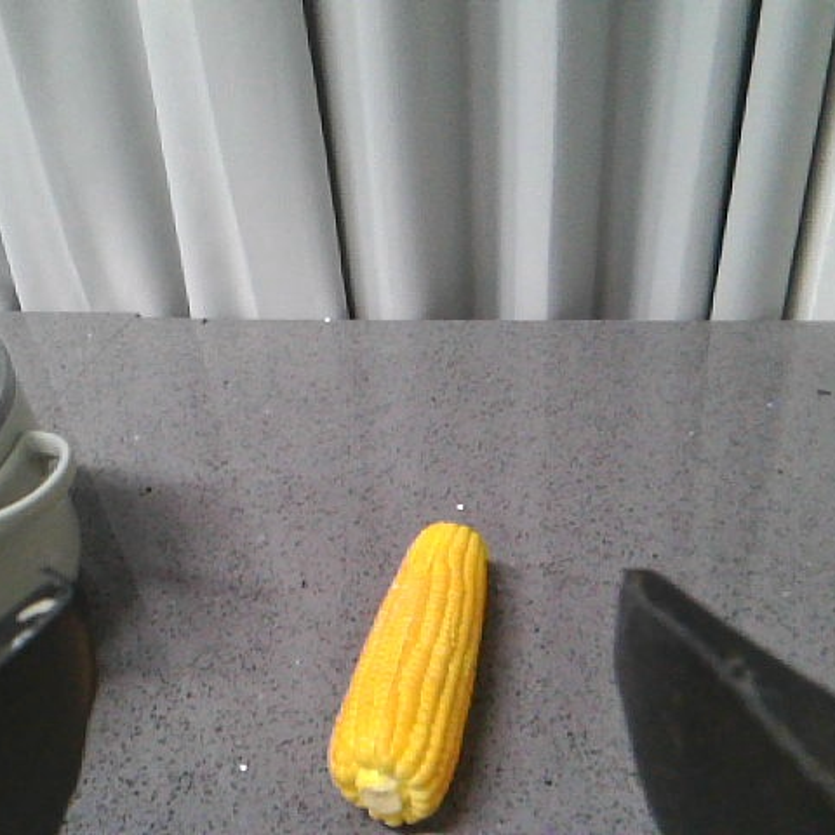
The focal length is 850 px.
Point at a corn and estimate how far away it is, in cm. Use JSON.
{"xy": [394, 748], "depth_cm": 32.7}
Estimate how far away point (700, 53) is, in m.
0.583
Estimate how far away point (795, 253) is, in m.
0.650
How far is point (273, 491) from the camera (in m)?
0.547
